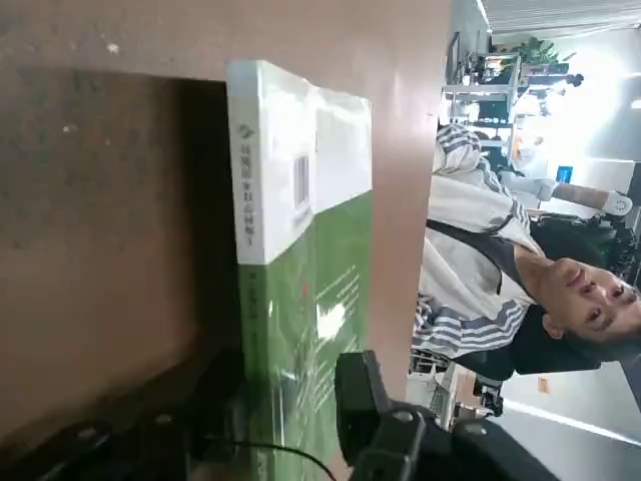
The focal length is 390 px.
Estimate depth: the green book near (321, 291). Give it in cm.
20.3cm.
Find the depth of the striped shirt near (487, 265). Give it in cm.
88.3cm.
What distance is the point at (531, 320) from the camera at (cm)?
93.1cm.
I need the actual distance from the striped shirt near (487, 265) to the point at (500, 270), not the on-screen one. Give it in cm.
3.3cm.
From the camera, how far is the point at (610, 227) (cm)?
166.8cm.
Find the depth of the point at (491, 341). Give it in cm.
88.8cm.
